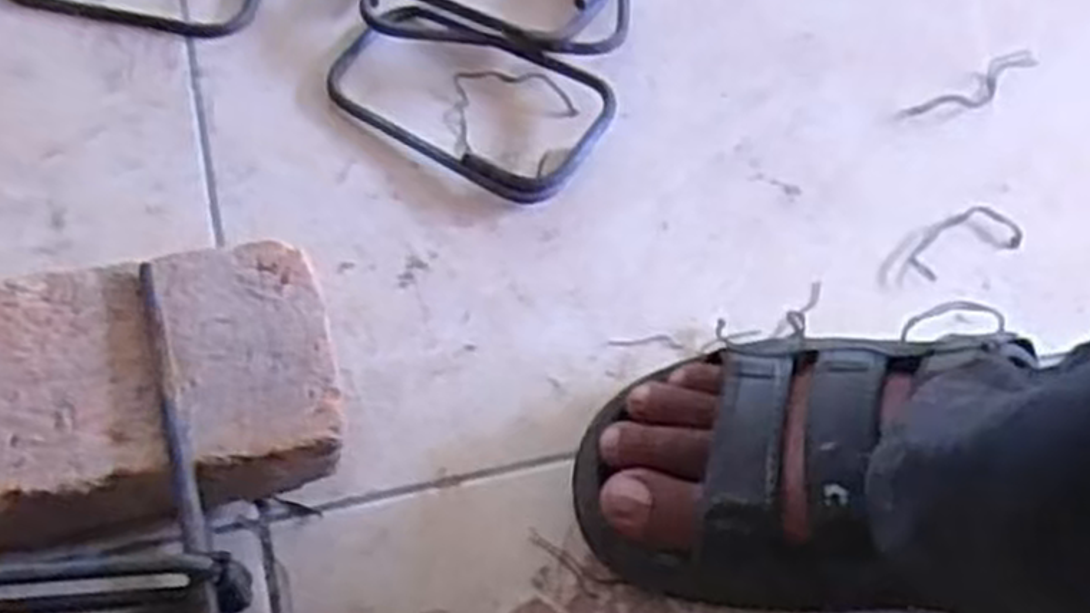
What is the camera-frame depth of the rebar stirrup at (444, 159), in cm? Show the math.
Edge pixels: (352, 38), (587, 156)
Actual size parallel to the image plane ≈ 13.2 cm
Apparent size = √((587 − 352)² + (156 − 38)²) = 263 px
Focal length ≈ 1140 px
Distance from the camera = focal length × actual size / apparent size = 1140 × 13.2 / 263 = 57.2 cm
